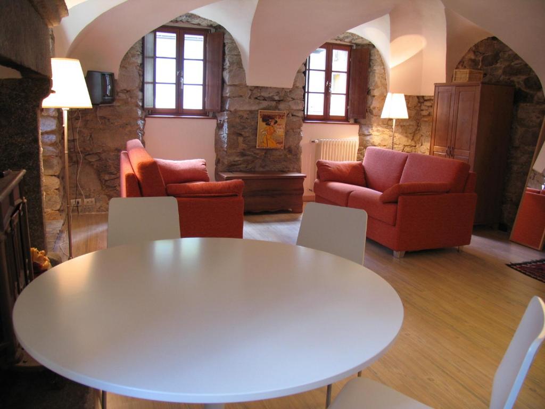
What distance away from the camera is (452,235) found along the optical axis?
4.89 meters

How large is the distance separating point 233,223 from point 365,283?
280 centimetres

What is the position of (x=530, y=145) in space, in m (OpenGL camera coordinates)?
(3.10, 0.71, -5.85)

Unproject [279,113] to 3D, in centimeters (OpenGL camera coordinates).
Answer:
(9, 126, -679)

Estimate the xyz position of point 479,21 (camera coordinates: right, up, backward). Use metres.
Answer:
(2.15, 1.90, -5.07)

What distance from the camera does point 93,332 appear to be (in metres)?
1.32

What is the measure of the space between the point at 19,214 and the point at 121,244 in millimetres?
515

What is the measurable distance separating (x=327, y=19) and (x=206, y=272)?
472cm

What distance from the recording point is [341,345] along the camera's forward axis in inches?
51.2

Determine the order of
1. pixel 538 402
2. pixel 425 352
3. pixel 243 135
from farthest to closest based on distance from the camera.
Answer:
pixel 243 135, pixel 425 352, pixel 538 402

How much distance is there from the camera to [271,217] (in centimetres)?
628

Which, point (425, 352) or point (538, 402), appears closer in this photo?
point (538, 402)

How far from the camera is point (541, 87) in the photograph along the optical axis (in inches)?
223

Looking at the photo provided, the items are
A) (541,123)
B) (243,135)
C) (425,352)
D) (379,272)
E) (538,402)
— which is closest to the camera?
(538,402)

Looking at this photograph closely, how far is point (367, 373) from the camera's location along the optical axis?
8.76ft

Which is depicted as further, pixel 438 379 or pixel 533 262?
pixel 533 262

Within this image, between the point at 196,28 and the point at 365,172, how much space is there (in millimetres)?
2974

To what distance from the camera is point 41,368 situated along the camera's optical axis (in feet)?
6.96

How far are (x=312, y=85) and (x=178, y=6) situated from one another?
2.81 m

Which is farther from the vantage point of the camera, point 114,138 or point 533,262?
point 114,138

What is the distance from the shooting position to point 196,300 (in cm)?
156

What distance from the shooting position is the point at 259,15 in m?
5.54

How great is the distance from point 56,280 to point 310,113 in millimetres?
6163
